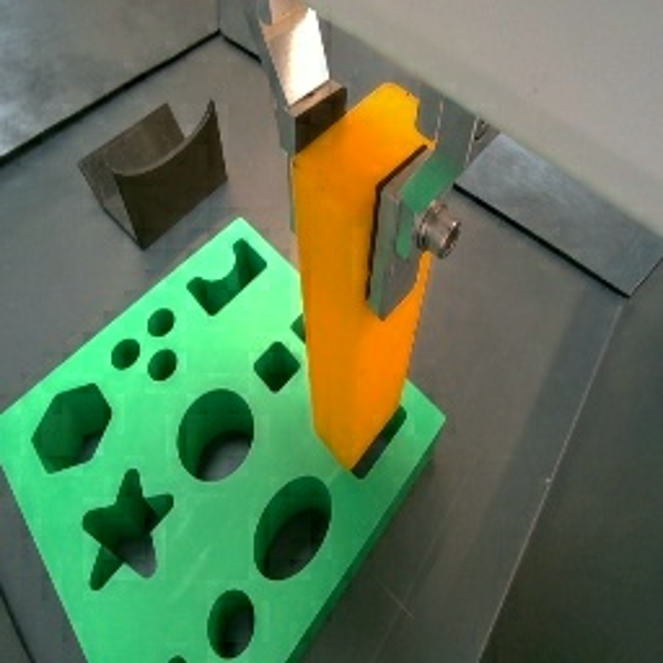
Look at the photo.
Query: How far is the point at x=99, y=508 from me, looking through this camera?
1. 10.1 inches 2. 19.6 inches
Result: 1
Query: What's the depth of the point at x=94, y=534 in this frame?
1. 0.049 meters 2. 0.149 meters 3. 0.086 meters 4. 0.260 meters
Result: 4
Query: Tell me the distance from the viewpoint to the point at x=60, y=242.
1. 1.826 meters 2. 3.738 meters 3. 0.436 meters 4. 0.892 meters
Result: 3
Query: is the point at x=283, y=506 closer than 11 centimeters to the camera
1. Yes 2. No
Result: 2
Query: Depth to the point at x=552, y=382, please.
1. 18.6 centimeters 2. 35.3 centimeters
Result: 2
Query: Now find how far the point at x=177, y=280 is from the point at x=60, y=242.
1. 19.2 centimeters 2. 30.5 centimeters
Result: 1
